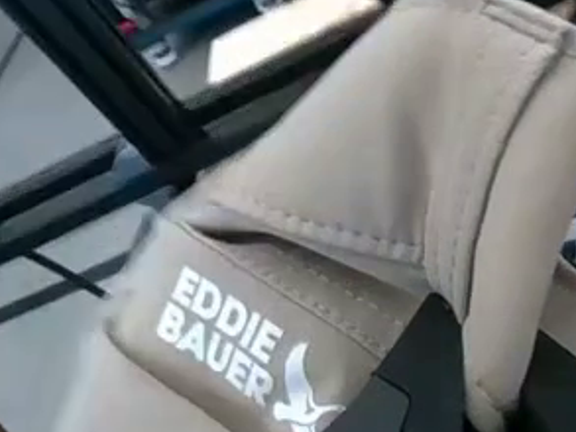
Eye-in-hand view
the tan-beige garment at (498, 281) depth (from camera): 81 mm.
camera depth of the spot at pixel (413, 266): 101 mm.
depth excess of the spot at pixel (173, 18) over the spot at pixel (315, 77): 2018 mm.
the spot at pixel (319, 226) depth from viewpoint: 111 mm.
the spot at pixel (488, 220) distance from lens: 84 mm.
